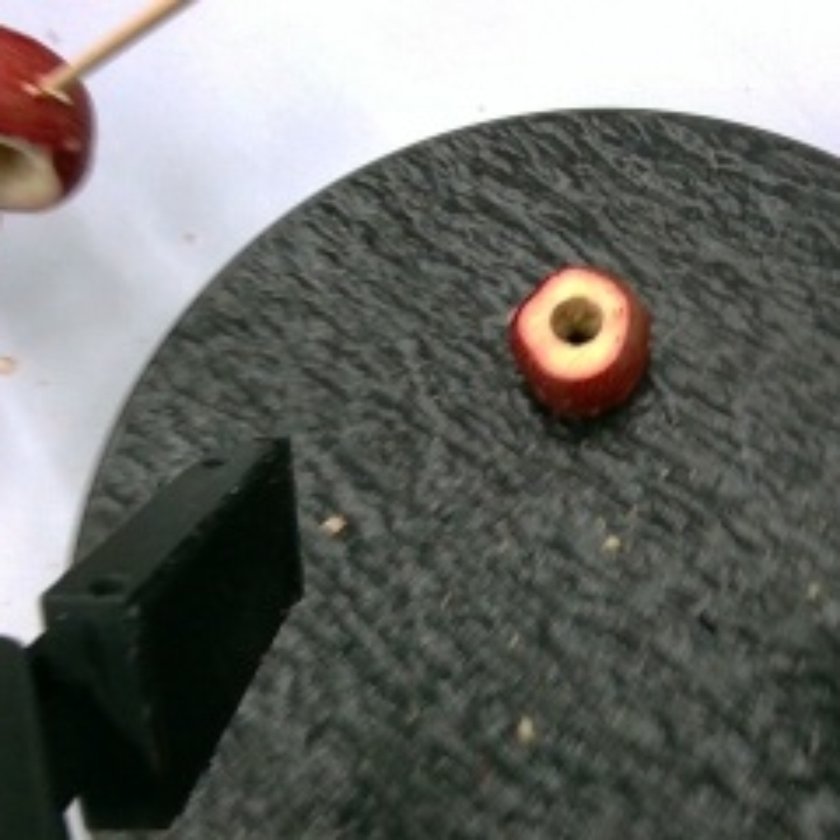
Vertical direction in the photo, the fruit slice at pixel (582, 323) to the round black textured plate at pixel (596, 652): down.
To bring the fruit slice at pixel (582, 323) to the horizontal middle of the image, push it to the left.
